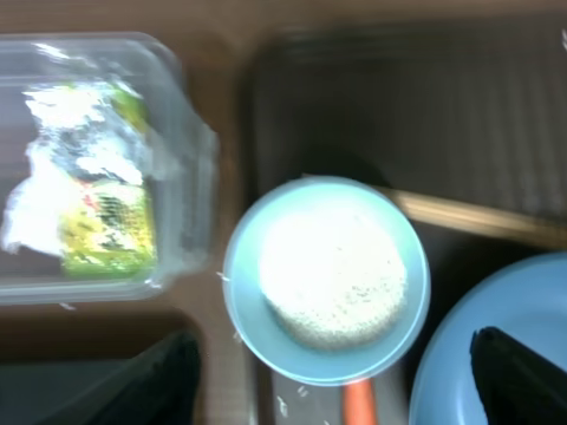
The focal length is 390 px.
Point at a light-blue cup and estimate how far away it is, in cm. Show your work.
Location: (315, 367)
Endpoints: (326, 177), (326, 385)
Apparent size = 385 - 177 = 208 px
Real size: about 12.2 cm
Depth = focal length * real size / apparent size = 390 * 12.2 / 208 = 22.9 cm
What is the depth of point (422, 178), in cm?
28.1
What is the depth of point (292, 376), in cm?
22.5
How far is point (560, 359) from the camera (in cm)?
26.2
